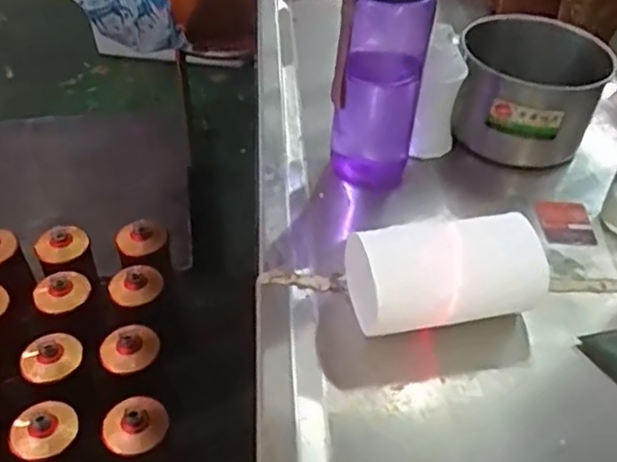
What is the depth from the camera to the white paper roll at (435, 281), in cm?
47.9
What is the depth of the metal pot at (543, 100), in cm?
64.3
